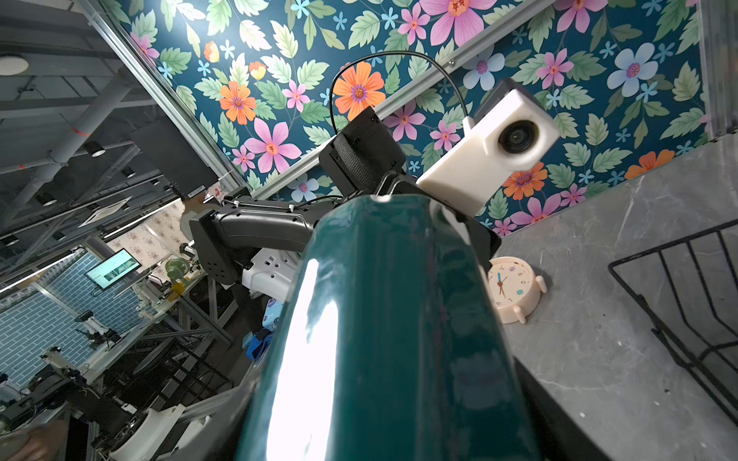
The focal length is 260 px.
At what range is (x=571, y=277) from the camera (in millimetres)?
454

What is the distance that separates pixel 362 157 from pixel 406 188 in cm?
8.1

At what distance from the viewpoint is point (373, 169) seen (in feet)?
0.784

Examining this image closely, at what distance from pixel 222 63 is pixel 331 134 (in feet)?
0.926

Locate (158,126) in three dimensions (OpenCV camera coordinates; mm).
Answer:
(-658, -258, 742)

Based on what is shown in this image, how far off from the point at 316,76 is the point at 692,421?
2.488ft

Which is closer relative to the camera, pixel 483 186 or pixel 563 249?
pixel 483 186

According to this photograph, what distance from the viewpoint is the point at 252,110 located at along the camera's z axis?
626 mm

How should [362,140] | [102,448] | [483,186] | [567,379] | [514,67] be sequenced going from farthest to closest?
[102,448]
[514,67]
[567,379]
[362,140]
[483,186]

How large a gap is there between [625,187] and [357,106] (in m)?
0.599

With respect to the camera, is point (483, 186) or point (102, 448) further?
point (102, 448)

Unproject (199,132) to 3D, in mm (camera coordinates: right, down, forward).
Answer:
(-470, -211, 646)

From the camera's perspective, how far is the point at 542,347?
1.290 feet

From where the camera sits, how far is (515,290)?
46.1 cm

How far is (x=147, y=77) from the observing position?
587 millimetres

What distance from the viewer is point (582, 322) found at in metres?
0.389

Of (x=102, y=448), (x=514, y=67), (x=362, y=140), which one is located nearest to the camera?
(x=362, y=140)

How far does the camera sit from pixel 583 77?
543mm

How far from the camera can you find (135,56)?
578 mm

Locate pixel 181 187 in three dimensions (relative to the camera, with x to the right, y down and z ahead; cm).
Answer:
(-62.7, -10.0, 78.7)

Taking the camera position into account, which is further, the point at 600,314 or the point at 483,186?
the point at 600,314

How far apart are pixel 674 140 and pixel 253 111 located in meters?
0.971

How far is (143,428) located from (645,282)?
3.816 feet
